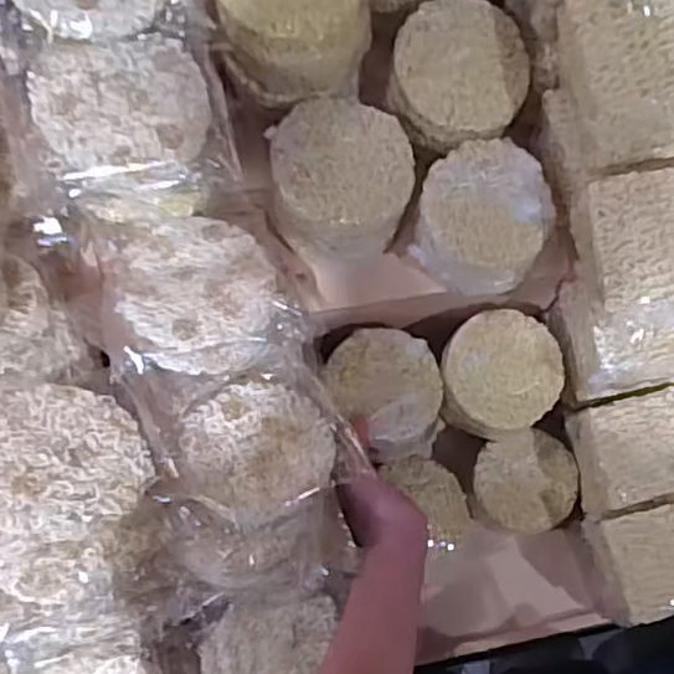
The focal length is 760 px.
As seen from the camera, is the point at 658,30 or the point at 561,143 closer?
the point at 658,30

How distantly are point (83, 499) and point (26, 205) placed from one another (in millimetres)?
244

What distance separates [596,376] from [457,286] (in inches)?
5.81

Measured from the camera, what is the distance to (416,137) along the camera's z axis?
71.9 centimetres

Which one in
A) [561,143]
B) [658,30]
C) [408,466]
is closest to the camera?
[658,30]

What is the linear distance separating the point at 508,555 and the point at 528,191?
1.342 feet

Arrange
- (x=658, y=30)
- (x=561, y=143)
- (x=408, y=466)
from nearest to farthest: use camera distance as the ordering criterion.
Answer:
(x=658, y=30), (x=561, y=143), (x=408, y=466)

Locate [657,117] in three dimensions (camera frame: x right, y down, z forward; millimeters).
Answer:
(244, -164, 579)

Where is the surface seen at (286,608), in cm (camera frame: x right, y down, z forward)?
(-4.7, 25.7, 70.3)

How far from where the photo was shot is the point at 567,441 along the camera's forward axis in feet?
2.592

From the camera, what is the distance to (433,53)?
691mm

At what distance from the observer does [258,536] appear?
594 millimetres

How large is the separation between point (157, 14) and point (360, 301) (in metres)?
0.263

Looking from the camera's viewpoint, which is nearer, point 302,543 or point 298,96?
point 302,543

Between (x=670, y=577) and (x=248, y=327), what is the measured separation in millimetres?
441

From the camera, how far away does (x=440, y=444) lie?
2.895ft

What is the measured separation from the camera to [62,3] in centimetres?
60.1

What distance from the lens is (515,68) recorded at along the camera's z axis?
27.11 inches

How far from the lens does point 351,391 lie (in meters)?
0.736

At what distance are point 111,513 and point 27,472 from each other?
0.190ft

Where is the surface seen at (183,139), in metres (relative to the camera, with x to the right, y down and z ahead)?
(-0.099, -0.130, 0.606)

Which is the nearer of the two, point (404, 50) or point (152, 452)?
point (152, 452)

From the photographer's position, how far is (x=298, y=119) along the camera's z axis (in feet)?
2.266
